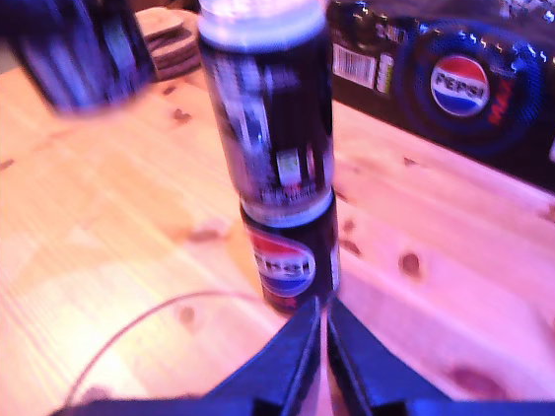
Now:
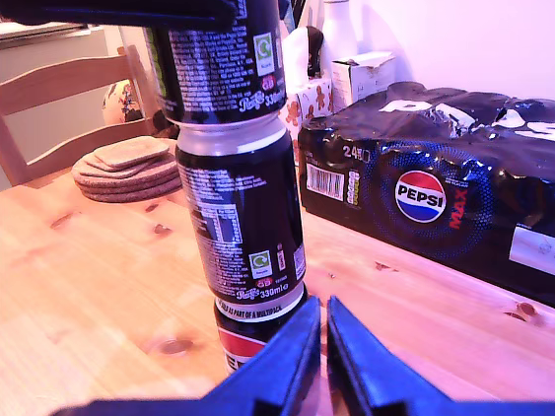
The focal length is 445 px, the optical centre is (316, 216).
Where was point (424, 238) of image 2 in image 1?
[459, 132]
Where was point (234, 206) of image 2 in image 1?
[262, 106]
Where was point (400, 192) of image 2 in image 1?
[437, 81]
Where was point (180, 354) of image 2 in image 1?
[207, 243]
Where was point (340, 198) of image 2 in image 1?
[370, 86]
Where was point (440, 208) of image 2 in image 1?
[480, 101]
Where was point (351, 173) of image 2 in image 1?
[383, 56]
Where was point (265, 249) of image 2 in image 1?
[295, 155]
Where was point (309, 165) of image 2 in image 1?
[336, 46]
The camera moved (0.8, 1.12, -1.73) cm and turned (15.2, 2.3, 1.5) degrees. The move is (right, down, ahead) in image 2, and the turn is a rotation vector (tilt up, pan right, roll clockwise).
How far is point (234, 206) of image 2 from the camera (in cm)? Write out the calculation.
In image 1: (262, 106)
Lens distortion: small
Without the rotation = (262, 106) rotated by (-15.2, -2.3, -1.5) degrees = (244, 228)
Parallax in y = 228 - 206 = 22 px
Pixels from centre = 228 - 216 = 12 px
Depth = (focal length · move down - pixels from centre · move ahead) / parallax = (445 · 1.12 - 12 · (-1.73)) / 22 = (498.4 - (-20.76)) / 22 = 519.16 / 22 = 23.6 cm
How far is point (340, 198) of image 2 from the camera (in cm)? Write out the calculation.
In image 1: (370, 86)
Lens distortion: small
Without the rotation = (370, 86) rotated by (-15.2, -2.3, -1.5) degrees = (348, 207)
Parallax in y = 207 - 198 = 9 px, too small to triangulate
Depth ≈ 54.9 cm
